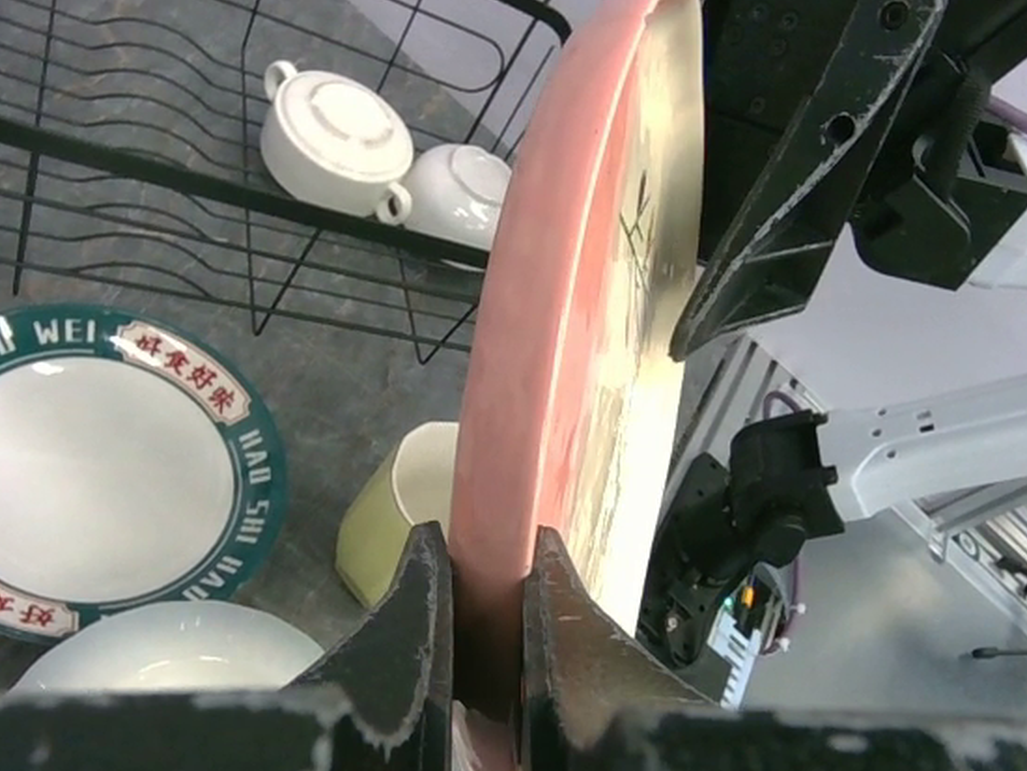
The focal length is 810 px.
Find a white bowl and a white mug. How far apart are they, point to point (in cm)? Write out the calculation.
White bowl: at (174, 646), depth ≈ 37.8 cm
White mug: at (335, 135), depth ≈ 57.3 cm
Difference in the image plane ≈ 31.5 cm
Depth difference = 57.3 − 37.8 = 19.5 cm
Straight-line distance = √(difference in the image plane² + depth difference²) = √(31.5² + 19.5²) = 37.0 cm
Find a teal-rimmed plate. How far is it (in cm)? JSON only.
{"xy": [75, 469], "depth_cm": 43.3}
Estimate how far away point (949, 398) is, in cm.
50.5
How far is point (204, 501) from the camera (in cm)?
45.9
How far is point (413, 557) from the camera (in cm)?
11.9
